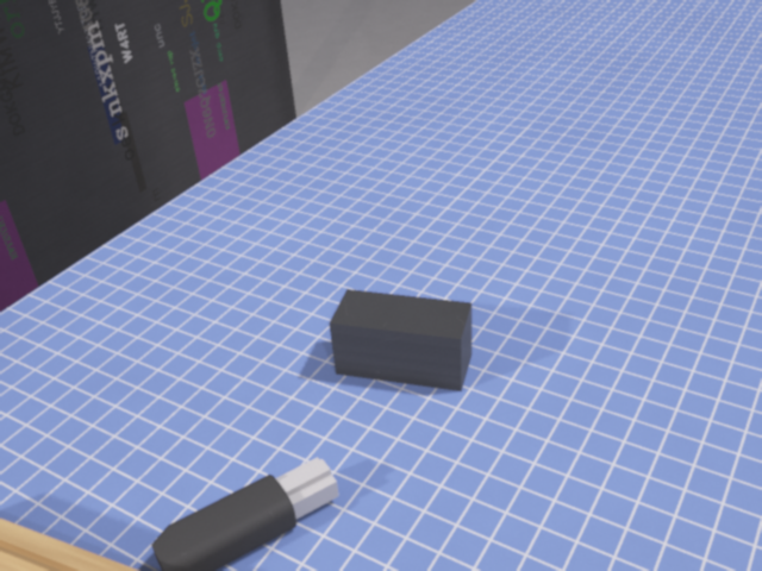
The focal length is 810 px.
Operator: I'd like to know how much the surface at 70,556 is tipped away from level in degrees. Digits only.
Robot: 0
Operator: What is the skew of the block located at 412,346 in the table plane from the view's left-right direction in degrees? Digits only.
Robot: 16
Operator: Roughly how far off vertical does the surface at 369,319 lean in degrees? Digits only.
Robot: 90
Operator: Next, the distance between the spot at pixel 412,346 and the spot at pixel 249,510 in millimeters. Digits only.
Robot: 78
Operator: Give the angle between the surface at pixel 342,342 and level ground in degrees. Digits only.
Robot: 90
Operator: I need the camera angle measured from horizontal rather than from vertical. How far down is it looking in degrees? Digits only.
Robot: 35
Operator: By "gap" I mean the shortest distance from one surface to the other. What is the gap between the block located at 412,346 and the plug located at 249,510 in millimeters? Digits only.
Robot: 47
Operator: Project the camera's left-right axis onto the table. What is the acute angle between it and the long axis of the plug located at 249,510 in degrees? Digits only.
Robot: 33
